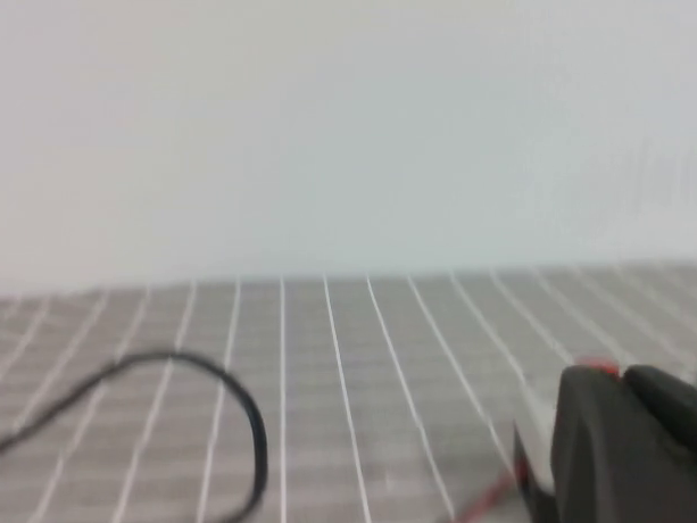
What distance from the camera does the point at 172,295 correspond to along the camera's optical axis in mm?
770

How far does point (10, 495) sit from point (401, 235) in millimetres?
480

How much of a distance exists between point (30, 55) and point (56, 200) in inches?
5.81

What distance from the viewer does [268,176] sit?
2.449ft

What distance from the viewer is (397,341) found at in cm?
63.3

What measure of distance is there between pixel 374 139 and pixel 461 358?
0.889ft

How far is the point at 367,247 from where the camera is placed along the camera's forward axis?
0.791 metres

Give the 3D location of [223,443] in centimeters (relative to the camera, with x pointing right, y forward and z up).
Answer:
(-8.8, 48.4, -12.9)

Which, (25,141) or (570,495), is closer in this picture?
(570,495)

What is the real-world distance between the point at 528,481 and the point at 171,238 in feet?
1.632

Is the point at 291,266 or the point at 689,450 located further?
the point at 291,266

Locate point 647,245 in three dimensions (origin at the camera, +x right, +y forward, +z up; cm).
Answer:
(35.1, 81.7, 1.9)

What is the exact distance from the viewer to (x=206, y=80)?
70.1 cm

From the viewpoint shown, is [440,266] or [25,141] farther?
[440,266]

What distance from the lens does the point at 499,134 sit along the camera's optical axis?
2.474ft

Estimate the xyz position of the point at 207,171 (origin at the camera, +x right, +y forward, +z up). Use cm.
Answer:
(-15.0, 73.7, 9.7)

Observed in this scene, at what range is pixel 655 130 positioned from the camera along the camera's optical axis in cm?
76.9

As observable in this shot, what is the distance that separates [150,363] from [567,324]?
15.16 inches

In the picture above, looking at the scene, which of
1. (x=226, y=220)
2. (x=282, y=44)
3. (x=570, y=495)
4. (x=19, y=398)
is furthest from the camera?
(x=226, y=220)

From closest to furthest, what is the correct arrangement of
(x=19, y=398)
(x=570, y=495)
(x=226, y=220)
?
(x=570, y=495) < (x=19, y=398) < (x=226, y=220)

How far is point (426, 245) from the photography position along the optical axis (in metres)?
0.796

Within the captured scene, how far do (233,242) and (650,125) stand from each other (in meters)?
0.478

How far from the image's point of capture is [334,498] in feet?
1.381
